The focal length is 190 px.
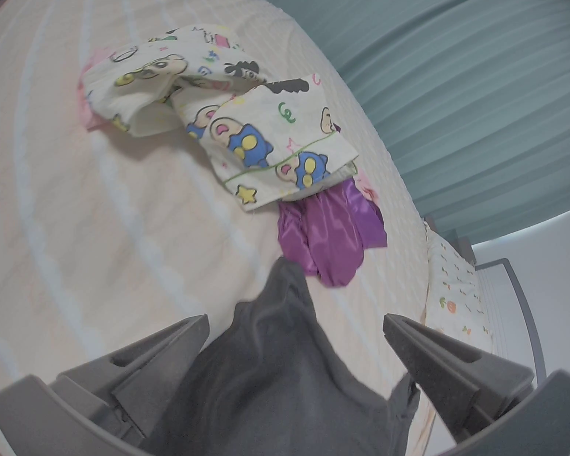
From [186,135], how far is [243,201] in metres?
0.097

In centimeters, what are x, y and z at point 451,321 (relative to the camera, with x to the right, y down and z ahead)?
(56.3, 32.3, 47.3)

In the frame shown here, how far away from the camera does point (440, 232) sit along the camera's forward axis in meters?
1.231

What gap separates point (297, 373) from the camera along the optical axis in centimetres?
16.6

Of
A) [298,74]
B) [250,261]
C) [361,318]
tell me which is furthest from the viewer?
[298,74]

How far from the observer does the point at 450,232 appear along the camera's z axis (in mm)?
1173

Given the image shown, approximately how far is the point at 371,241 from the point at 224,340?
0.214m

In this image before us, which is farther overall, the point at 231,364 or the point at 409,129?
the point at 409,129

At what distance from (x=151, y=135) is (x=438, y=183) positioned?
1.529 m

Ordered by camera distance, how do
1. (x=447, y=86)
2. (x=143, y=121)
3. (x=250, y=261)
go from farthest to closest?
(x=447, y=86) > (x=250, y=261) > (x=143, y=121)

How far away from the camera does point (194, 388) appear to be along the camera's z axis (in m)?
0.107

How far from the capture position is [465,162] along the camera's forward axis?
35.42 inches

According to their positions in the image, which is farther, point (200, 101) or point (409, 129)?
point (409, 129)

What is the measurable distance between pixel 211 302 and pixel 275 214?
124 mm

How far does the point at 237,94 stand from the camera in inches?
5.79

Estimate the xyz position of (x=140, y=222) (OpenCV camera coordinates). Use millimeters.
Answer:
(-117, -4, 134)

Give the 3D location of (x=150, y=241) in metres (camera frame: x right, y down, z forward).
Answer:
(-0.108, 0.011, 0.135)

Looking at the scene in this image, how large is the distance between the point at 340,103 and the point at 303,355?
2.531 feet

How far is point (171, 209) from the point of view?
153 mm

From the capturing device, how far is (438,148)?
0.977 metres

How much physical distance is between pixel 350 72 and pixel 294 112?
1385mm

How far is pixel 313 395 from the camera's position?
17.1cm

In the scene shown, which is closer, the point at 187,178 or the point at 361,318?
the point at 187,178
